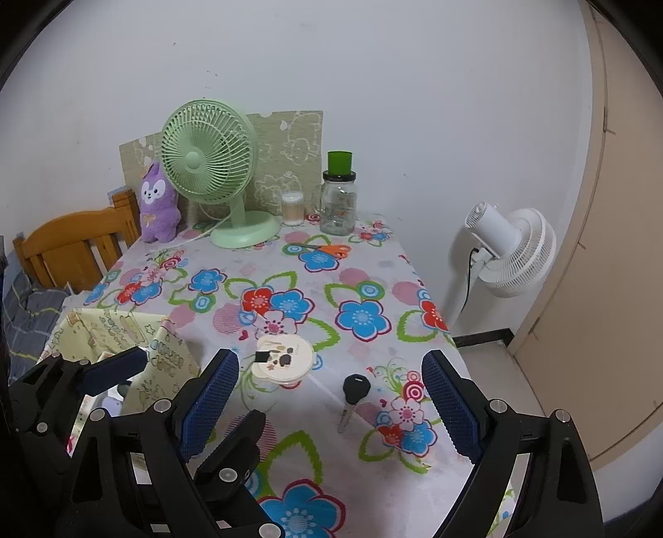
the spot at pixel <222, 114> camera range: 33.0 centimetres
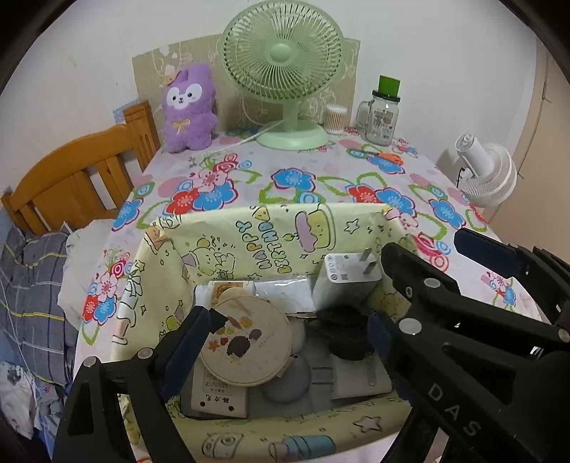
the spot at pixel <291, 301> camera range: 20.2 centimetres
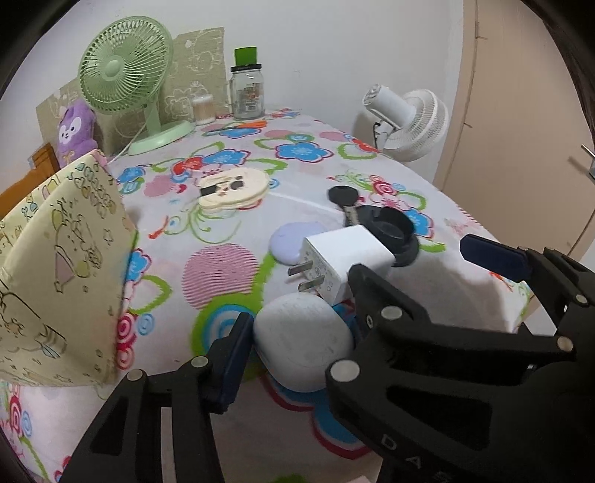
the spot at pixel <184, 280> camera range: 14.8 centimetres
